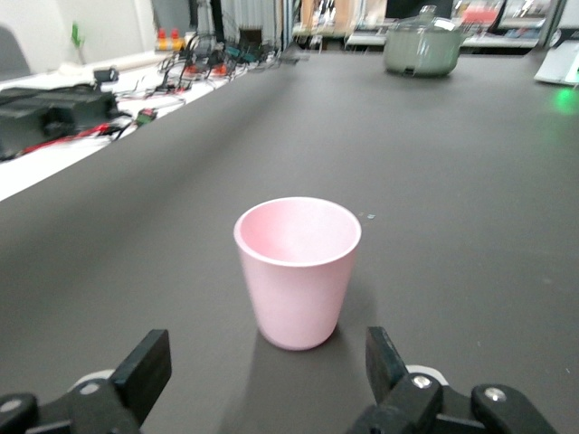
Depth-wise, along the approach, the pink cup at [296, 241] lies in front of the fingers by nine centimetres.
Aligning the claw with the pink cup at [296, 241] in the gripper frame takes one centimetre right and four centimetres up.
